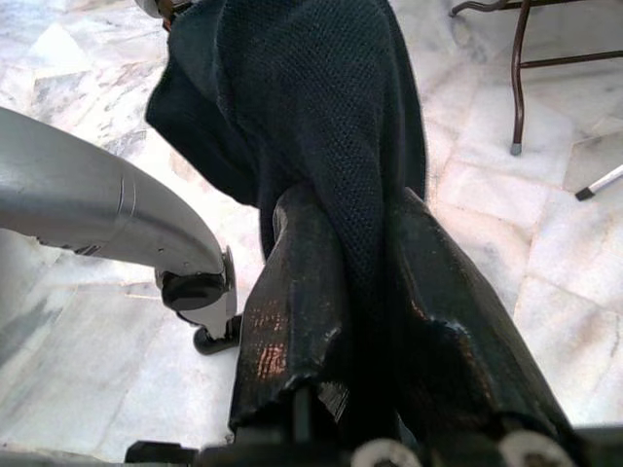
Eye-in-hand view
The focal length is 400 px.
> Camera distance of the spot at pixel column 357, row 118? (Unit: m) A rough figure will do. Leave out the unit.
0.07
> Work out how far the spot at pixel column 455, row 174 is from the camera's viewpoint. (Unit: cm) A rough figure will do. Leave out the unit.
93
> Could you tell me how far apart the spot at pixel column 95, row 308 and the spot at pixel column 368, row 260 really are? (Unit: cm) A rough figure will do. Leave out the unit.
94
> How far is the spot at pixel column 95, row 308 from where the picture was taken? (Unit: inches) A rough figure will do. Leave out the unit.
33
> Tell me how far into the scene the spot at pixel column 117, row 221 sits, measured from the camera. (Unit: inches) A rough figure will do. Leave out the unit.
13
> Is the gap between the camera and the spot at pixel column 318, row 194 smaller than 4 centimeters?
no
